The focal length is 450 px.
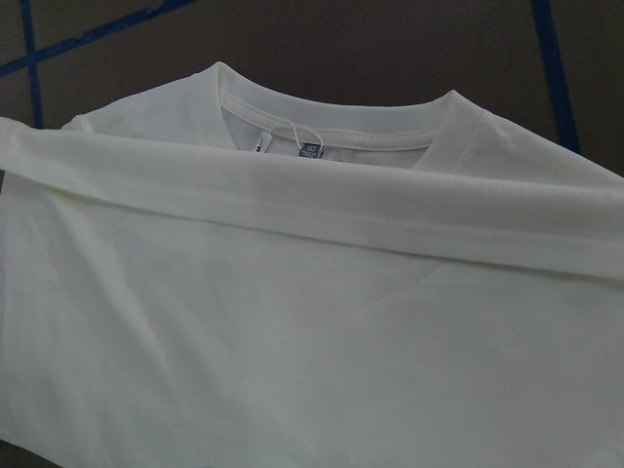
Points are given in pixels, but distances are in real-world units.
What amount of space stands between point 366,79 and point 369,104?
17 millimetres

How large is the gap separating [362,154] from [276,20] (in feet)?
0.385

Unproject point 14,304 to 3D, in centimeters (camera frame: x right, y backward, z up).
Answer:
(-25.4, -38.2, -6.1)

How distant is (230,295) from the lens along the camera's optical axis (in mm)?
324

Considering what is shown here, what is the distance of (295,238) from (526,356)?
0.528 feet

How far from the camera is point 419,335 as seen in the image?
0.930 feet

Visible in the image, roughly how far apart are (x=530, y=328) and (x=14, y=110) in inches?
17.29

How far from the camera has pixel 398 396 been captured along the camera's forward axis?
286 mm

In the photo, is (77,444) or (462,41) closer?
(462,41)

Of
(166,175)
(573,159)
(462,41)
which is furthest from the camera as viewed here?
(166,175)

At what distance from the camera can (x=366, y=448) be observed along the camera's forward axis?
0.291 metres

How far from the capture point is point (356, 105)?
30.4 centimetres

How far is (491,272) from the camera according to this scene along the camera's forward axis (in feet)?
0.896

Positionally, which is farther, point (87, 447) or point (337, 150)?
point (87, 447)

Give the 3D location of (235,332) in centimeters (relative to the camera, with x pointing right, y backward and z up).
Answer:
(-5.5, -32.1, -7.2)

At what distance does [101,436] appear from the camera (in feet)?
1.138

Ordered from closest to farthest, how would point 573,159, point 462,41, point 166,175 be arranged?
point 573,159, point 462,41, point 166,175

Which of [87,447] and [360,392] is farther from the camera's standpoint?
[87,447]

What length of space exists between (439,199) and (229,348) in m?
0.177

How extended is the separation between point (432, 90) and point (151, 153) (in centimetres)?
20.9

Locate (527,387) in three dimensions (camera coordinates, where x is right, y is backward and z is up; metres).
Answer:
(0.126, -0.264, -0.091)

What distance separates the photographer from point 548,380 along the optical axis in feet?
0.855

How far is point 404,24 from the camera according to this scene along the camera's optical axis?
0.971 ft
